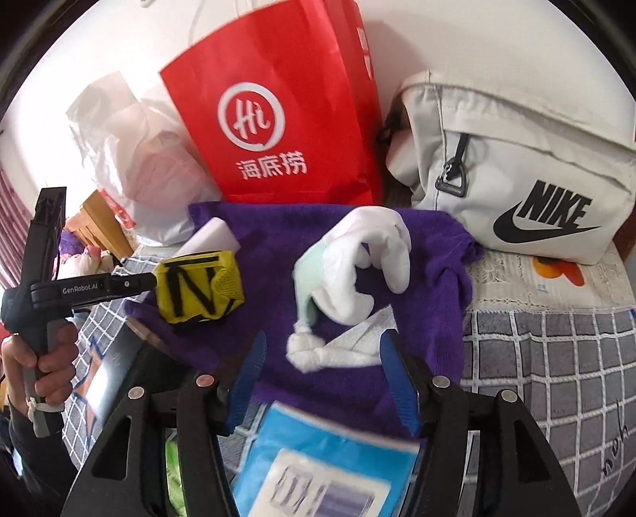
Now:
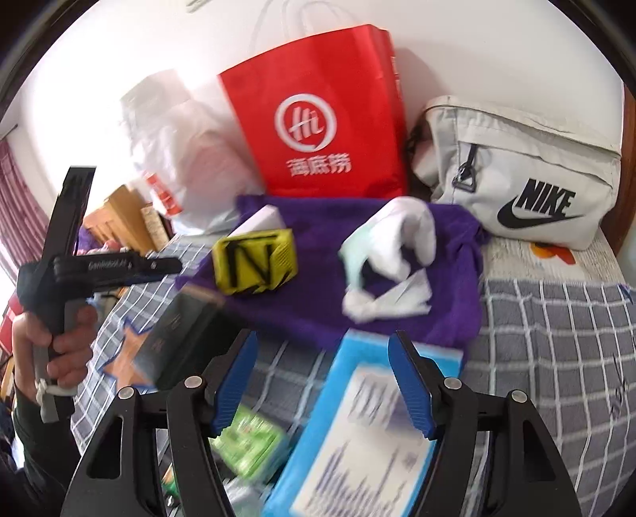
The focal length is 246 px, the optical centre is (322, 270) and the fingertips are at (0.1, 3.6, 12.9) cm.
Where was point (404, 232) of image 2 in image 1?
[369, 252]
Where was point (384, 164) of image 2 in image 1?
[347, 162]
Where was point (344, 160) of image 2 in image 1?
[298, 159]
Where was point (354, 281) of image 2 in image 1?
[302, 317]
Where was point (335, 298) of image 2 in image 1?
[282, 335]
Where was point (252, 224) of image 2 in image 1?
[197, 241]
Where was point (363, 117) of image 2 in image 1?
[318, 105]
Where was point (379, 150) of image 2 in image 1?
[340, 144]
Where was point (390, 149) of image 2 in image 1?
[355, 143]
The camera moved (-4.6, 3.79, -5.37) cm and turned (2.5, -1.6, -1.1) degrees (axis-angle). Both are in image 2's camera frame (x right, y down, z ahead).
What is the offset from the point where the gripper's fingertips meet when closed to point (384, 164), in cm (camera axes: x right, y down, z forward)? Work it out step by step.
In image 1: (347, 162)
Lens distortion: too large to triangulate
Estimated depth ≈ 29.5 cm
Right of the camera ≈ 8.1 cm
Down from the camera ≈ -14.0 cm
From the fingertips = (right, down, depth) - fingertips = (8.1, -14.0, 29.5) - (0.1, 3.6, 12.9) = (8.0, -17.6, 16.6) cm
Between the fingers? no
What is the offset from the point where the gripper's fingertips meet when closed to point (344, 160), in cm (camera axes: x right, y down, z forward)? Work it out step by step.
In image 1: (298, 159)
Lens distortion: too large to triangulate
Estimated depth ≈ 30.9 cm
Right of the camera ≈ 3.0 cm
Down from the camera ≈ -15.0 cm
From the fingertips = (right, down, depth) - fingertips = (3.0, -15.0, 30.9) - (0.1, 3.6, 12.9) = (2.9, -18.6, 18.0) cm
Between the fingers? no
